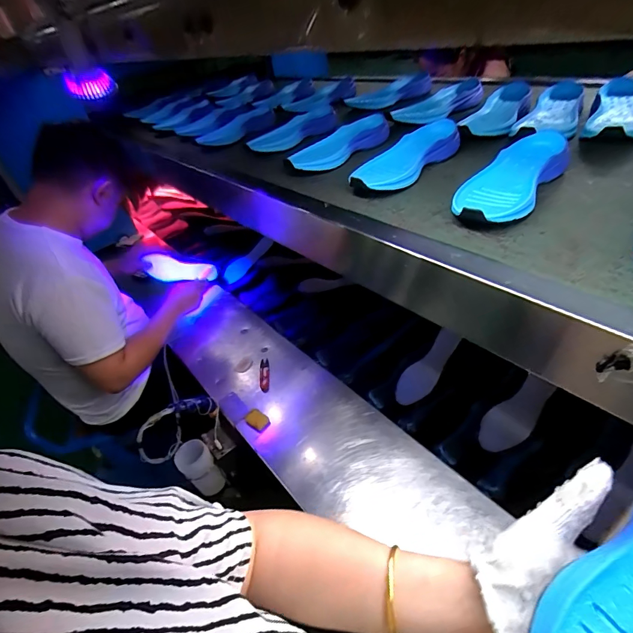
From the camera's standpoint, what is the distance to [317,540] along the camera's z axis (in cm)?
31.8

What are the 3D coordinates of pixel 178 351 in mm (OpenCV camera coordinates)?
(-405, 103, 1120)

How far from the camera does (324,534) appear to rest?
32.3cm

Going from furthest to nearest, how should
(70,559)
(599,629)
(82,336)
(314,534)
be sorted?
(82,336) > (314,534) > (599,629) > (70,559)

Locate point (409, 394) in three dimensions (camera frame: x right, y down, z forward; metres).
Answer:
(0.213, 0.178, 0.872)

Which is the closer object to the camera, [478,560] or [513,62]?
[478,560]

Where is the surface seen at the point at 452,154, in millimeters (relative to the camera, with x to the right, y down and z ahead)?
(243, -289, 685)

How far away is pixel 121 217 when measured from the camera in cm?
171.7

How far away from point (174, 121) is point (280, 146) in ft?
2.283

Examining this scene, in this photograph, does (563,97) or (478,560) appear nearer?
(478,560)

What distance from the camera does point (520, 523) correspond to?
0.907 ft

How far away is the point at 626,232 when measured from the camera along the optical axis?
0.428 metres

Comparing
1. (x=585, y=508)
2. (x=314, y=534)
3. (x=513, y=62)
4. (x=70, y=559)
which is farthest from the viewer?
(x=513, y=62)

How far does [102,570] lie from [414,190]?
59.5 cm

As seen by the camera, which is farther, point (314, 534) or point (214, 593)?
point (314, 534)

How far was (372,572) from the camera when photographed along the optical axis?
0.297m

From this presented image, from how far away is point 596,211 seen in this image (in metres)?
0.474

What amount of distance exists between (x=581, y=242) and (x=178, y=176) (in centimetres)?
93.6

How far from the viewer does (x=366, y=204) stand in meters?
0.611

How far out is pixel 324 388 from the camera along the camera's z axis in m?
0.885

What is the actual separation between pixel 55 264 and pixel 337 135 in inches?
27.52

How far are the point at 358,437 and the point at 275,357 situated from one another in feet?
1.059
